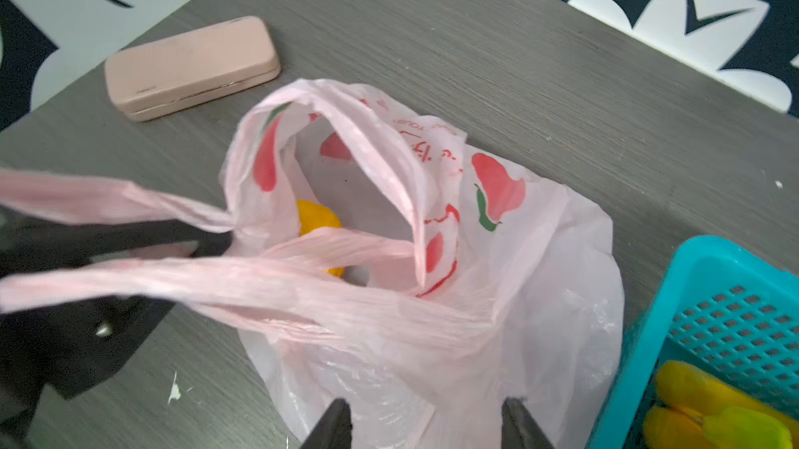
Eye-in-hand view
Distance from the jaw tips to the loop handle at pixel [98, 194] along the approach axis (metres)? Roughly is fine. Approx. 0.08 metres.
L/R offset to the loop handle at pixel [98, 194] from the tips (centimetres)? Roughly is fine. Something like 15 centimetres to the left.
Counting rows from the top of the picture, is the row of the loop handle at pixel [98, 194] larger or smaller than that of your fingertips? The row number is smaller for the loop handle at pixel [98, 194].
